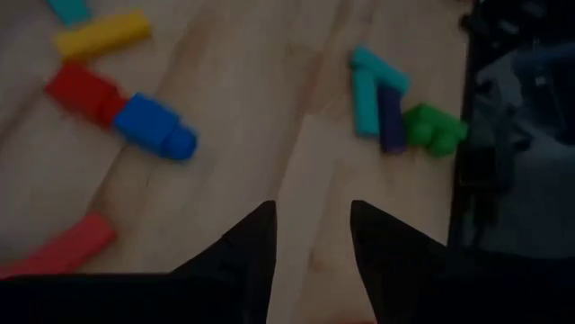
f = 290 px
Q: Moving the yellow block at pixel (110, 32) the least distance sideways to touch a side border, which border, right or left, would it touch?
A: Left
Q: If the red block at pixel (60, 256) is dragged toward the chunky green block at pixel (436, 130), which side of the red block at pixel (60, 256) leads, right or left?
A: Right
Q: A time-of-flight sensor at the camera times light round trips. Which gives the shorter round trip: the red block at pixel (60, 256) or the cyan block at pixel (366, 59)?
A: The red block
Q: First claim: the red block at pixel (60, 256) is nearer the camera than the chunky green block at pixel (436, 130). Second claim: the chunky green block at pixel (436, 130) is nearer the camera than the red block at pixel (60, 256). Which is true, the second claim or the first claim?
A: The first claim
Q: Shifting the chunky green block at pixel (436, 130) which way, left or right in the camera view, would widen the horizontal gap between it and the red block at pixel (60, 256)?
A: Right
